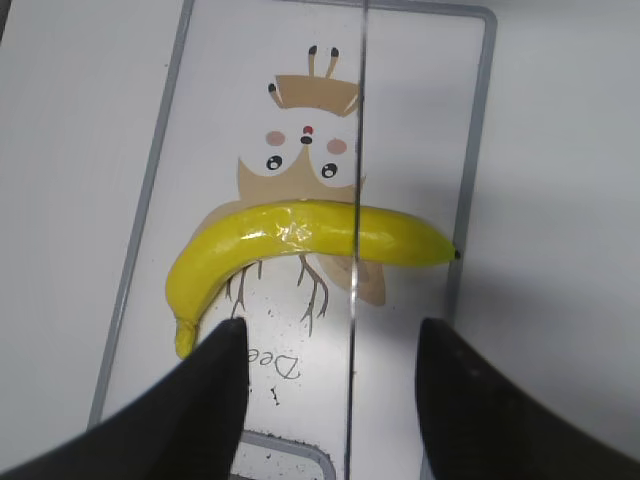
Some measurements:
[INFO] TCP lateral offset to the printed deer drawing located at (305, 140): left by 0.6 in
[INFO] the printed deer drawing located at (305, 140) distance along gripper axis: 8.7 in
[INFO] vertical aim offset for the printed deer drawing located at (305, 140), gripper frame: up by 0.5 in
